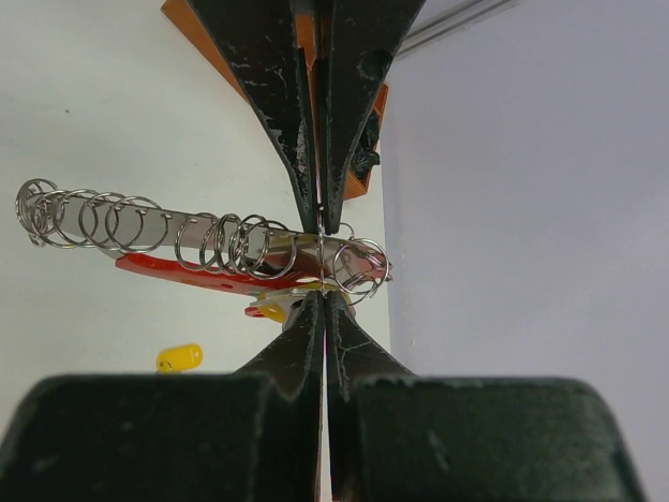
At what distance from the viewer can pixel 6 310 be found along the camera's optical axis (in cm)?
29.0

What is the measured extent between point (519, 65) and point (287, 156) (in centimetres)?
70.3

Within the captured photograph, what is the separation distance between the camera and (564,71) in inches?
25.26

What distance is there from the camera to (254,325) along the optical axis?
0.472m

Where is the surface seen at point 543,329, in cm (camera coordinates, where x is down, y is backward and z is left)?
(11.1, -59.1, -29.5)

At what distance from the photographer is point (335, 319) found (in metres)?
0.112

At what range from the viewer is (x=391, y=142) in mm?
816

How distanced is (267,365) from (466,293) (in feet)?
2.067

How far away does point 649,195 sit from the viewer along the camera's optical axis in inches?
21.46

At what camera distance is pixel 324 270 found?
15.1 centimetres

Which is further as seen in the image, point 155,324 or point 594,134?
point 594,134

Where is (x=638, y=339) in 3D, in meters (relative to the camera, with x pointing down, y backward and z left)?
(0.111, -0.521, -0.381)

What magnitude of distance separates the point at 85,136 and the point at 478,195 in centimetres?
56.1

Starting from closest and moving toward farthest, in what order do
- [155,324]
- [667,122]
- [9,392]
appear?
[9,392], [155,324], [667,122]

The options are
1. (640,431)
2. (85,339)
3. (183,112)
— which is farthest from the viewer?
(640,431)

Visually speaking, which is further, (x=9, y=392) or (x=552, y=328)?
(x=552, y=328)

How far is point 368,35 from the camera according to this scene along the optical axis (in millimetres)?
89

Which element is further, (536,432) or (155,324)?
(155,324)

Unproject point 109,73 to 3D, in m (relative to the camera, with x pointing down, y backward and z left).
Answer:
(-0.165, -0.383, 0.208)

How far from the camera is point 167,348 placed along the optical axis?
383mm

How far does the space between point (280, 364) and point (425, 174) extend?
71.7 centimetres

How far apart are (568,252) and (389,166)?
34.9 cm

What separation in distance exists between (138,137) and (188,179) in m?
0.061
